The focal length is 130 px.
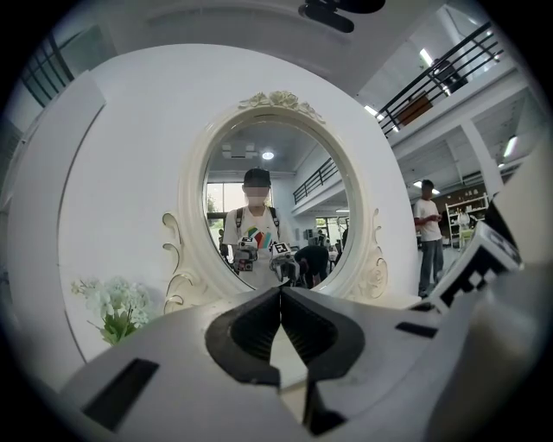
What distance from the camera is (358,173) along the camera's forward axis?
0.396m

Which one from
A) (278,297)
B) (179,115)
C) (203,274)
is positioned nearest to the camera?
(278,297)

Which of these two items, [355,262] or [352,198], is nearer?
[355,262]

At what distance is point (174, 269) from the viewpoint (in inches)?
8.38

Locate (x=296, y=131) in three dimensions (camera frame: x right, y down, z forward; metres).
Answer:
(0.070, -0.323, 0.414)

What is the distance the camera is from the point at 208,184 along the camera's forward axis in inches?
11.25

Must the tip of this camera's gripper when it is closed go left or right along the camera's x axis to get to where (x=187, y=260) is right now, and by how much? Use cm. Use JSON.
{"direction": "left", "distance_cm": 18.6}

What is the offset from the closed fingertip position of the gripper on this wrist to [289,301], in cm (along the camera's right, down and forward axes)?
(0.1, 0.8, -2.0)

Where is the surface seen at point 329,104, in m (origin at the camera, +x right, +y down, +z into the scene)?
(0.266, -0.596, 0.503)

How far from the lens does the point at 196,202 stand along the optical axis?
249mm

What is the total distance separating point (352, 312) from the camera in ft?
0.192

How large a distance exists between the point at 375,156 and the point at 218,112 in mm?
688

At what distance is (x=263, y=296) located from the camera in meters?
0.088

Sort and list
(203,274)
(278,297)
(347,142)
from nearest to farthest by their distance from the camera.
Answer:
(278,297)
(203,274)
(347,142)

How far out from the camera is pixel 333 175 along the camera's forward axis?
1.448ft

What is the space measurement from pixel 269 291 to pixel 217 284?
0.185m

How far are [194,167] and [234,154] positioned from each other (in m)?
0.124

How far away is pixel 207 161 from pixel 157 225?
0.188m

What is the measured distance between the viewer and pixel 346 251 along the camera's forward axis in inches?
14.79

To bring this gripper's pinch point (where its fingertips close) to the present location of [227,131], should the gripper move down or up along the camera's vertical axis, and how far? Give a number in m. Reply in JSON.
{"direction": "up", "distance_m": 0.308}

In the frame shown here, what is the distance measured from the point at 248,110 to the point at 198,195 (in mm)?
301

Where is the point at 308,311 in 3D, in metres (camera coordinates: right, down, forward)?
(0.019, 0.055, 0.069)

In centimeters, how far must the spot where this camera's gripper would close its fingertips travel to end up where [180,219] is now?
24.6

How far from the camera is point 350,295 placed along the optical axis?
313 mm

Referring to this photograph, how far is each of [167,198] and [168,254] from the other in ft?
0.383

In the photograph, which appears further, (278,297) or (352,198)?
(352,198)

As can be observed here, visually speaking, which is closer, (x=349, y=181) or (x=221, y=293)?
(x=221, y=293)
